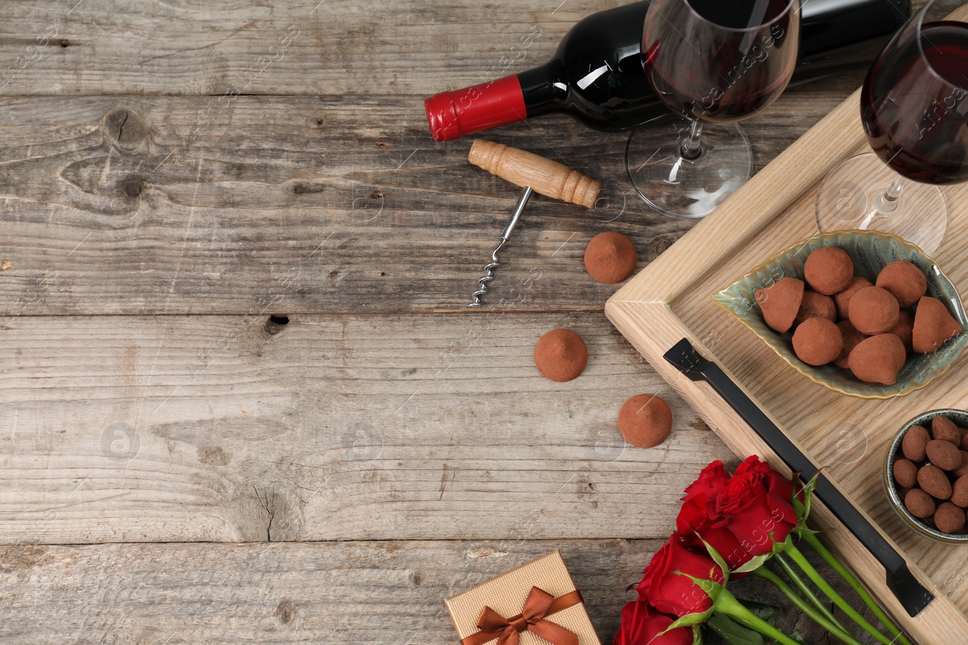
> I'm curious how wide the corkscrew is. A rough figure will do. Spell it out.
nine centimetres
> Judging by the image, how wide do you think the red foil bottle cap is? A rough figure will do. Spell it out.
three centimetres
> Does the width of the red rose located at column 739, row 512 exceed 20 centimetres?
no
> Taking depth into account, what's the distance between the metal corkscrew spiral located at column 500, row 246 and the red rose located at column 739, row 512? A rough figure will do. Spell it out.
twenty-four centimetres
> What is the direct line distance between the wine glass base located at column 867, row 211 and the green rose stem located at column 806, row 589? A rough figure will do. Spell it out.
twenty-five centimetres
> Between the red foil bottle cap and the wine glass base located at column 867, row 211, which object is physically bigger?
the wine glass base
